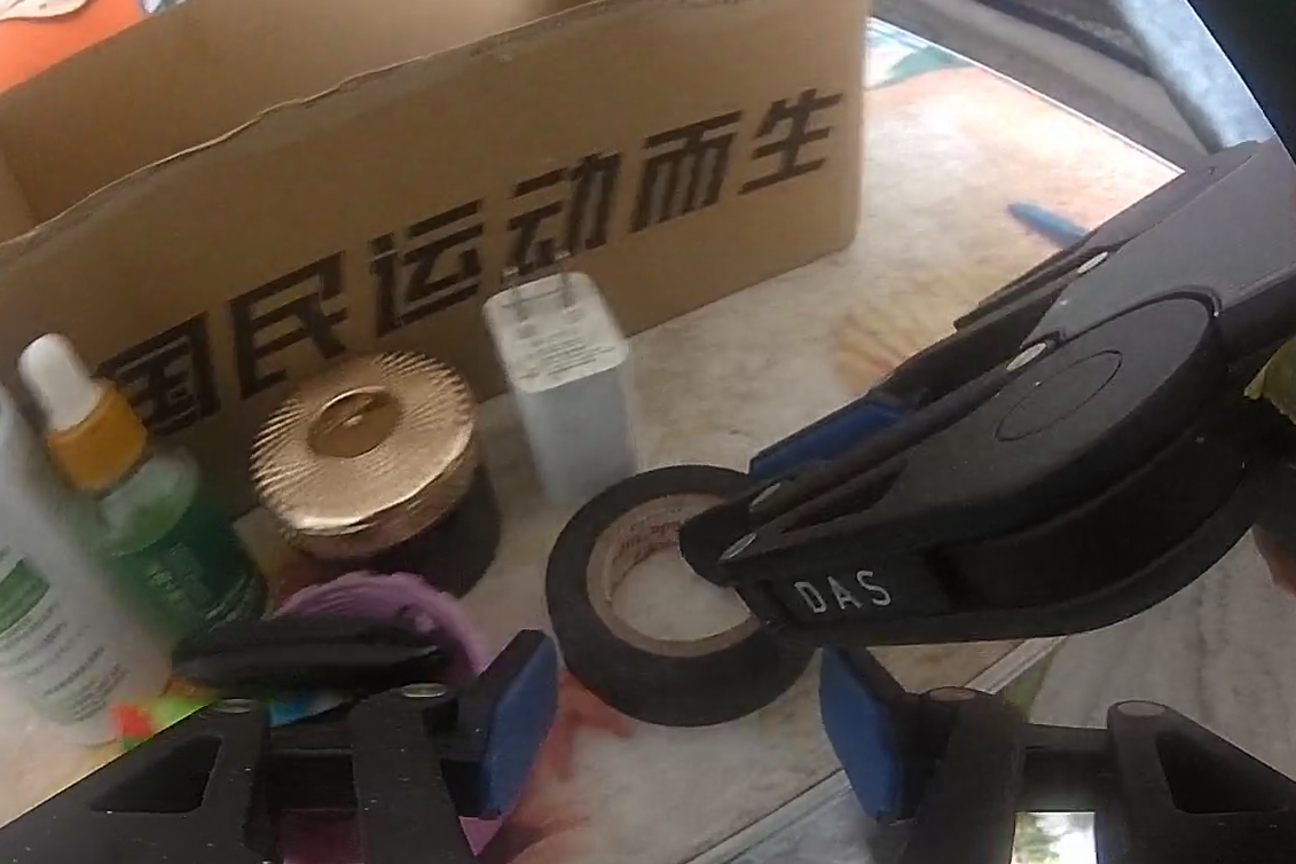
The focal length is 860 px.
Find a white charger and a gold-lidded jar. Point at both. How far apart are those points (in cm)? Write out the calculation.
White charger: at (560, 346), depth ≈ 20.1 cm
Gold-lidded jar: at (370, 449), depth ≈ 18.6 cm
Gap across the image ≈ 4.9 cm
Depth gap = 20.1 - 18.6 = 1.5 cm
Distance = √(gap across the image² + depth gap²) = √(4.9² + 1.5²) = 5.1 cm
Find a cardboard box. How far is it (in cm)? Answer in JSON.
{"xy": [319, 155], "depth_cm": 17.8}
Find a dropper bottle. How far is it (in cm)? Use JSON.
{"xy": [166, 537], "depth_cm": 16.8}
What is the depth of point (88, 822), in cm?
6.1
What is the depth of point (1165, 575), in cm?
7.4
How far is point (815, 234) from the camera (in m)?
0.287
